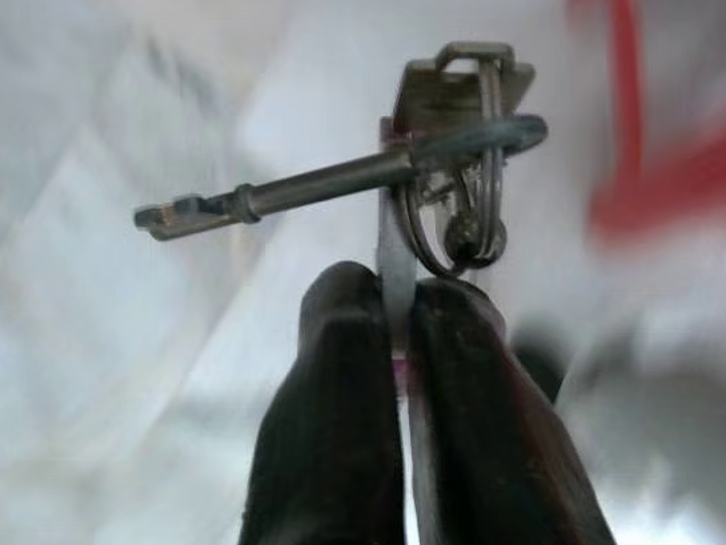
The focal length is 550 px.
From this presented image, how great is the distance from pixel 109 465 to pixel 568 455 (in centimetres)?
77.4

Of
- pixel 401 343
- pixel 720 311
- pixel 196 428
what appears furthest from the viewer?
pixel 196 428

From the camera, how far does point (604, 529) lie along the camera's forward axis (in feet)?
0.198

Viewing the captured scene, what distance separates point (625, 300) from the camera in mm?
604

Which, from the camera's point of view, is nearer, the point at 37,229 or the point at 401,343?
the point at 401,343

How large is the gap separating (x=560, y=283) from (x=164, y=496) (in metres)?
0.559

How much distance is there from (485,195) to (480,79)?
0.019 m

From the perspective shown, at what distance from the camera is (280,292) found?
67.5 cm

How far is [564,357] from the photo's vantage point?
0.612 m

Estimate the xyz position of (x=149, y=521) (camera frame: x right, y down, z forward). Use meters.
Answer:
(-0.277, 0.323, 0.694)

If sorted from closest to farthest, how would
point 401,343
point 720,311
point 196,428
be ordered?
point 401,343 → point 720,311 → point 196,428

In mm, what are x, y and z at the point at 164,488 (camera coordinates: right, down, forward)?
(-256, 278, 691)

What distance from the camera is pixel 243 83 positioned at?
2.294ft

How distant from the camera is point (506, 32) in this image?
0.629 metres

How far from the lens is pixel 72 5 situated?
79.0 centimetres

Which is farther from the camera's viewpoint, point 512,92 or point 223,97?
point 223,97

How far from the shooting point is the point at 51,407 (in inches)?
28.79

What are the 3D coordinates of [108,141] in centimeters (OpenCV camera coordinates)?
(-35.5, -18.2, 74.0)

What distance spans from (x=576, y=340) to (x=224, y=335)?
1.387ft

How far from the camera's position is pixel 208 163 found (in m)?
0.698

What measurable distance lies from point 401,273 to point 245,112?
2.174 feet

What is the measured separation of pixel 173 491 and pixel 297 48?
23.30 inches

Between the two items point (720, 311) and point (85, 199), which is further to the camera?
point (85, 199)
